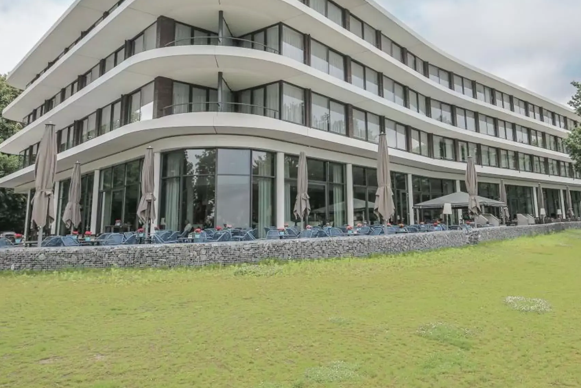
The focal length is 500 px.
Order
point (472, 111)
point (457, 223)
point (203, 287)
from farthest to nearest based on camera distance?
point (472, 111) > point (457, 223) > point (203, 287)

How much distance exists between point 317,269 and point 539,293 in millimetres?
6361

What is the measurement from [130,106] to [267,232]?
10714mm

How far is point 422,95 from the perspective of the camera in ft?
119

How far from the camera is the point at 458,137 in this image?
3848 centimetres

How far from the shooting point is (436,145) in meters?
36.9

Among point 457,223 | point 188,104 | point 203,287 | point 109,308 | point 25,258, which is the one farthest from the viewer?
point 457,223

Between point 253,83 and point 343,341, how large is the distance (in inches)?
717

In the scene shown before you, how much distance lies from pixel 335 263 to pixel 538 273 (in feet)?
19.7

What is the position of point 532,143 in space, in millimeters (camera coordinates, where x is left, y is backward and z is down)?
(-25042, -48931, -5172)

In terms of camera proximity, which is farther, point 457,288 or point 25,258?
point 25,258

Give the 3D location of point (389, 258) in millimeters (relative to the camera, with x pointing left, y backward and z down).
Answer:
(-3535, -17588, 2222)

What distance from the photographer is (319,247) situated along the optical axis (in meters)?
17.1

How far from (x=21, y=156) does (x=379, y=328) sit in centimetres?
4287

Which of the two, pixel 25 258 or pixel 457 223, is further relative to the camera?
pixel 457 223

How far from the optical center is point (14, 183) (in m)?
39.3

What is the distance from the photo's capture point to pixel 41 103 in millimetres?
38239

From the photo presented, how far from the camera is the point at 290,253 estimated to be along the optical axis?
16.4 m

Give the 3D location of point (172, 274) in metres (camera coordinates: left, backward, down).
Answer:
(3.10, -14.26, 2.09)

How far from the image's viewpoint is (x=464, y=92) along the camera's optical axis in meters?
41.5

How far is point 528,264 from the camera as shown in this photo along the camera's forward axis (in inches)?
609

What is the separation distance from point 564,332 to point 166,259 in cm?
1102

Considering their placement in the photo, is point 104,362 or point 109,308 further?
point 109,308
